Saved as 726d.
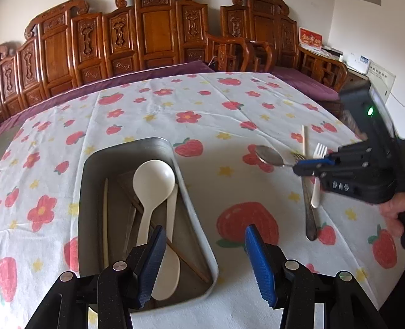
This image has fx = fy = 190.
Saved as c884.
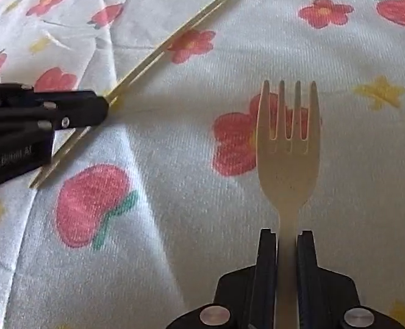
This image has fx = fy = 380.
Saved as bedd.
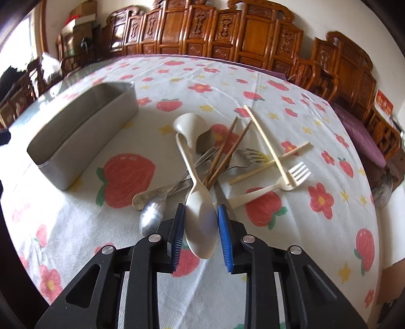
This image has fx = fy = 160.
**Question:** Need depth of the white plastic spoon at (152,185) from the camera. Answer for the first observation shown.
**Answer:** ~23.8 centimetres.

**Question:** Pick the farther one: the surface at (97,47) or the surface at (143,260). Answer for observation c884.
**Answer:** The surface at (97,47).

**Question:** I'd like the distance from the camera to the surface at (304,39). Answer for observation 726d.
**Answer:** ~125.6 centimetres.

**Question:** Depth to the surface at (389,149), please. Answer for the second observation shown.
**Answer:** ~16.1 centimetres.

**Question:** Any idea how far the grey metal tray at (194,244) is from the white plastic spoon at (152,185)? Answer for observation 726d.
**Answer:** ~9.2 centimetres.

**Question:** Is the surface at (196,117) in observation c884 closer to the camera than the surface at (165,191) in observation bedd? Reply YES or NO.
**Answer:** NO.

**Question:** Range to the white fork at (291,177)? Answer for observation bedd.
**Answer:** ~17.9 centimetres.

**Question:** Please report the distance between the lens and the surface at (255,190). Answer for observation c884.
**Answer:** ~17.1 centimetres.

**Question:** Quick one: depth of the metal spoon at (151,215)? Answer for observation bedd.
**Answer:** ~13.7 centimetres.

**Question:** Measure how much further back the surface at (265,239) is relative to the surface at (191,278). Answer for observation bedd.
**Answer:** ~2.5 centimetres.

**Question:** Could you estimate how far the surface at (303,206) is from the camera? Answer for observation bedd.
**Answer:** ~16.3 centimetres.

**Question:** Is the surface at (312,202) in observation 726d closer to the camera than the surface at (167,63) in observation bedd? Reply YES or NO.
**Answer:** YES.

